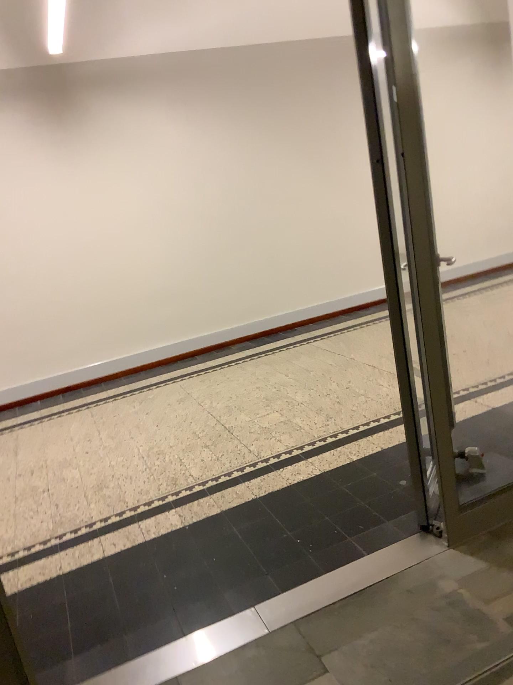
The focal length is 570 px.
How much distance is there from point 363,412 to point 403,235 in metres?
1.96

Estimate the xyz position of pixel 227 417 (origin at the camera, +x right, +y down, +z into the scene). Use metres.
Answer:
(-0.21, 0.60, 4.17)

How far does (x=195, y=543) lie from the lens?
268 cm

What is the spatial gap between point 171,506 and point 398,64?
7.77ft

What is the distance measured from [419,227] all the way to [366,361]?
2.81 meters

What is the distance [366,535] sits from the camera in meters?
2.48

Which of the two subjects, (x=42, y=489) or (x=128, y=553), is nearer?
(x=128, y=553)

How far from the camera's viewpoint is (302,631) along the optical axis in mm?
2021

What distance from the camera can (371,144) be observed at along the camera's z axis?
2.09 metres

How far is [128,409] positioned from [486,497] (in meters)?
3.11

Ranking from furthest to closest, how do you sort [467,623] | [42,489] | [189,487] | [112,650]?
[42,489]
[189,487]
[112,650]
[467,623]

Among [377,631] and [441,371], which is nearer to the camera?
[377,631]

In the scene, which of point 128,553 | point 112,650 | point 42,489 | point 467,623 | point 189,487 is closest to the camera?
point 467,623

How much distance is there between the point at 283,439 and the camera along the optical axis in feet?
11.9

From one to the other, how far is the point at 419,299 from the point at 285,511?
4.27ft

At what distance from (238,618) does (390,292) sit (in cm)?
137

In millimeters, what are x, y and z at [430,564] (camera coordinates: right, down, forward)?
(682, 894, 2215)

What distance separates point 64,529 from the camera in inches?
121

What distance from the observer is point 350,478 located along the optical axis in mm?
2980

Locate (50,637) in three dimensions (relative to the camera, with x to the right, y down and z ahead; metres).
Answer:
(-0.80, 1.18, 2.23)

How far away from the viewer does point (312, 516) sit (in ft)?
8.85

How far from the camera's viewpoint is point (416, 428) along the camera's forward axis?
245 centimetres
